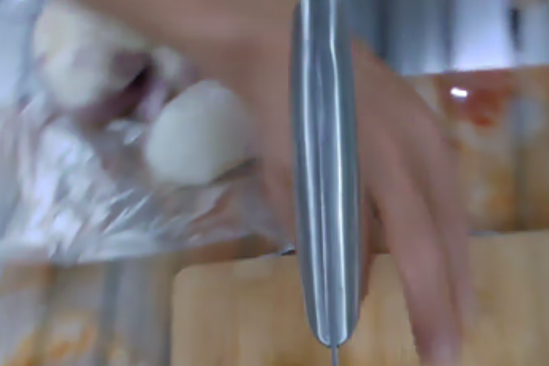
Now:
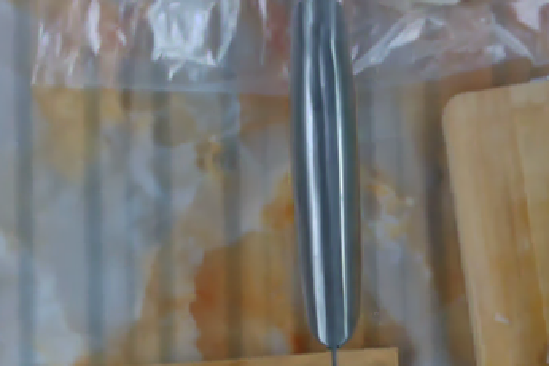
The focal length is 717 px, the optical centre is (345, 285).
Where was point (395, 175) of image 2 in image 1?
[131, 341]
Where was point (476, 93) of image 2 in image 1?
[205, 265]
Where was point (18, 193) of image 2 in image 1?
out of view
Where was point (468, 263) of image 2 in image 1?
out of view
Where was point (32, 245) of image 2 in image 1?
out of view
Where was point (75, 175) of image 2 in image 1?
out of view
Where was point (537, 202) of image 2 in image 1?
out of view
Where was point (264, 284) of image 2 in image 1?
out of view
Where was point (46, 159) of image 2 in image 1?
out of view
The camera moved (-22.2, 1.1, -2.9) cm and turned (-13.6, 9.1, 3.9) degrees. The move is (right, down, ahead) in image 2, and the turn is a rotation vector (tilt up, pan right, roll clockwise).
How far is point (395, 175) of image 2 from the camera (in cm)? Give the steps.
Same point in image 1: (131, 341)
Lens distortion: small
Corrected for the turn = (131, 341) rotated by (13.6, -9.1, -3.9) degrees = (-4, 187)
Shift in x = -4 - 395 = -399 px
Pixels from centre = -4 - 345 = -349 px
Depth = (focal length · move right - pixels from centre · move ahead) / shift = (717 · (-22.2) - (-349) · (-2.9)) / (-399) = (-15917.4 - 1012.1) / (-399) = -16929.5 / (-399) = 42.4 cm
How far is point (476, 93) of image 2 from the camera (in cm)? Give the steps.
Same point in image 1: (205, 265)
Lens distortion: small
Corrected for the turn = (205, 265) rotated by (13.6, -9.1, -3.9) degrees = (67, 100)
Shift in x = 67 - 476 = -409 px
Pixels from centre = 67 - 345 = -278 px
Depth = (focal length · move right - pixels from centre · move ahead) / shift = (717 · (-22.2) - (-278) · (-2.9)) / (-409) = (-15917.4 - 806.2) / (-409) = -16723.6 / (-409) = 40.9 cm
